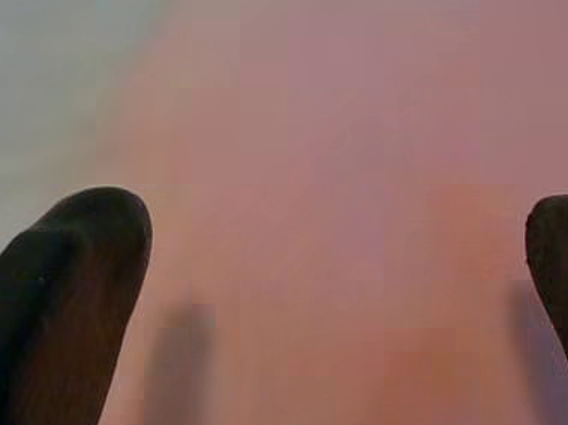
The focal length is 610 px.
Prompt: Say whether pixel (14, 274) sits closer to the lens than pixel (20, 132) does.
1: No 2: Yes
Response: 2

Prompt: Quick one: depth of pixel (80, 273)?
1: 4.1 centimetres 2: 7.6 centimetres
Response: 2

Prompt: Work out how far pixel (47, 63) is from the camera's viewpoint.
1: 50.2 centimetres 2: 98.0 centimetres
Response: 1

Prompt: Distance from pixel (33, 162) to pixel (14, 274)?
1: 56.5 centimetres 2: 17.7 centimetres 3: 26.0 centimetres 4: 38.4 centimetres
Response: 4

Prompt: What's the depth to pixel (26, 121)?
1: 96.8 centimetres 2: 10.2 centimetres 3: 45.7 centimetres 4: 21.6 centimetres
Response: 3

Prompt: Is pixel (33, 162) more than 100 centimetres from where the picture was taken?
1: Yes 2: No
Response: 2

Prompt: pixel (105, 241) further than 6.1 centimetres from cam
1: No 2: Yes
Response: 2

